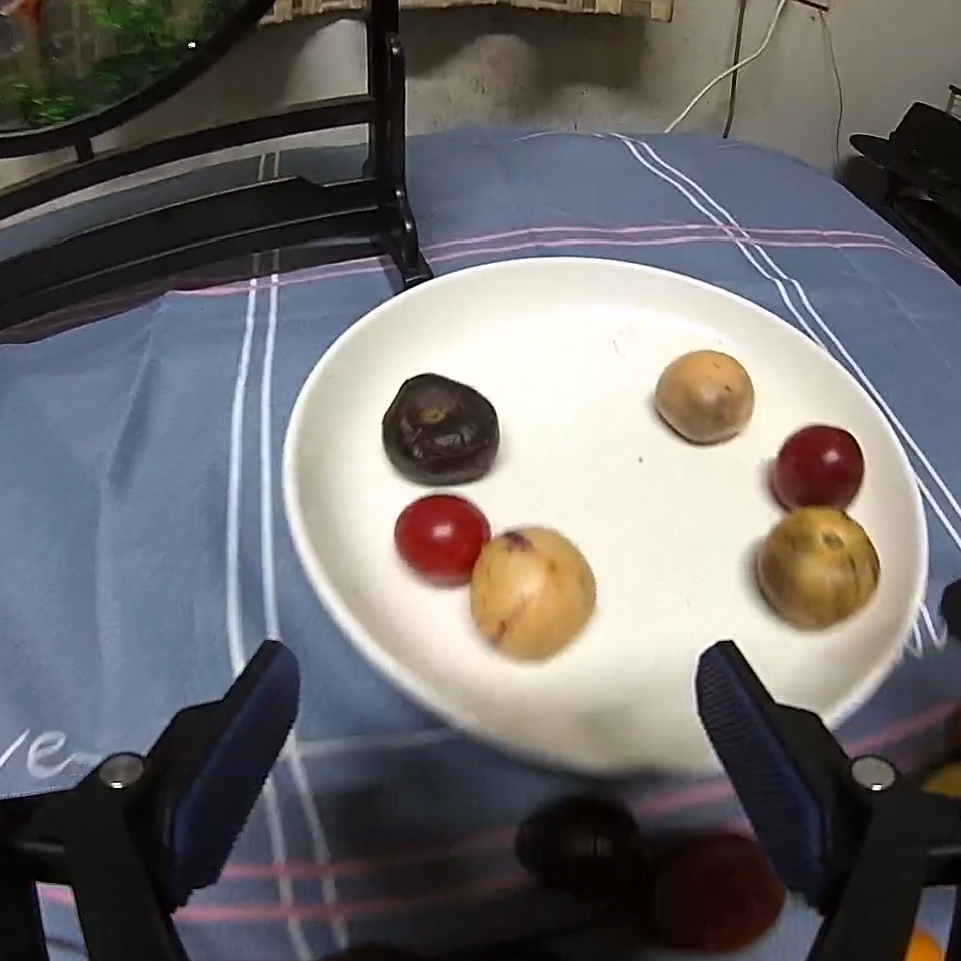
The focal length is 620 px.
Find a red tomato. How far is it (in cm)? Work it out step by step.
Location: (442, 531)
Edges: (420, 576), (458, 497)
Span in the image = √((458 - 420)² + (576 - 497)²) = 88 px
Real span ≈ 2.8 cm
Depth = focal length × real span / span in the image = 620 × 2.8 / 88 = 19.7 cm
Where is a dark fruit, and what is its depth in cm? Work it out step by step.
Location: (442, 428)
Edges: (385, 414), (496, 451)
Span in the image = √((496 - 385)² + (451 - 414)²) = 117 px
Real span ≈ 4.5 cm
Depth = focal length × real span / span in the image = 620 × 4.5 / 117 = 23.8 cm
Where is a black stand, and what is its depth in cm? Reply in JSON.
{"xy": [96, 261], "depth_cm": 28.8}
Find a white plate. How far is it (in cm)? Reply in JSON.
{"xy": [570, 346], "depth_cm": 29.2}
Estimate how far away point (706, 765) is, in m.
0.147
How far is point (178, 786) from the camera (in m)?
0.069
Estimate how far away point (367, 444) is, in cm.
24.1
